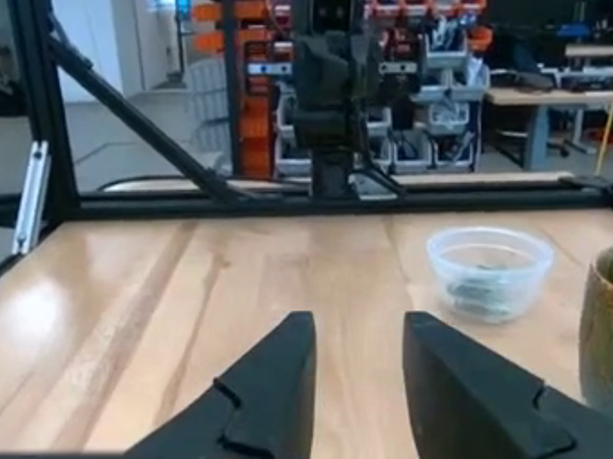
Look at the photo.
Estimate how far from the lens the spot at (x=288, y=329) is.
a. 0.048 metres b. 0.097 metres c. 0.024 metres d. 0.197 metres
b
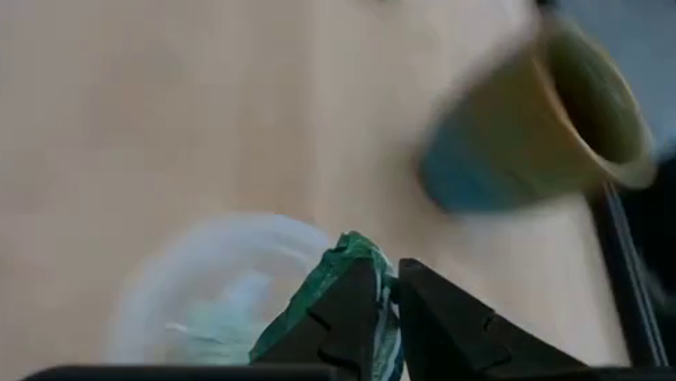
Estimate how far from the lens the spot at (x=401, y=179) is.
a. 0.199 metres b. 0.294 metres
b
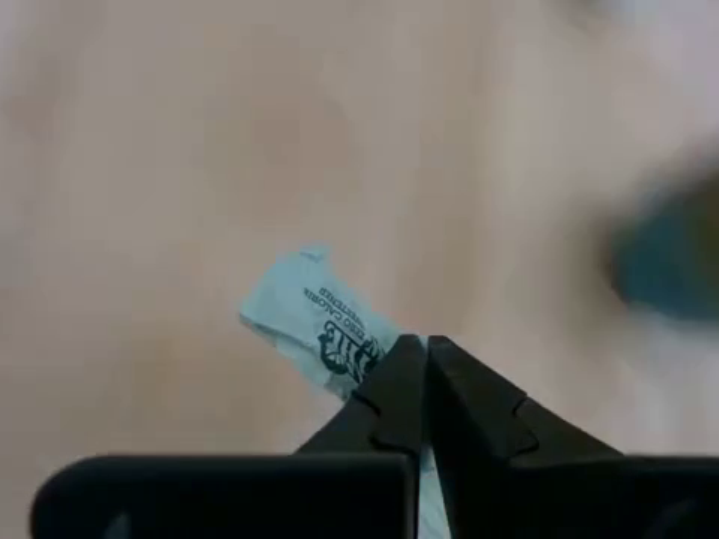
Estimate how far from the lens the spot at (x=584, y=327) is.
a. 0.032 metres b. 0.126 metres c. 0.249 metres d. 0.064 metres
c
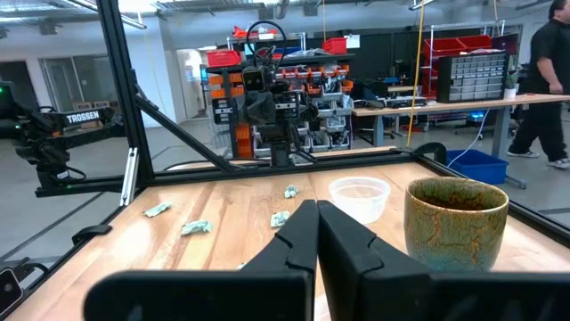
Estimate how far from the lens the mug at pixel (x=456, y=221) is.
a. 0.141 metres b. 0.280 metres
b
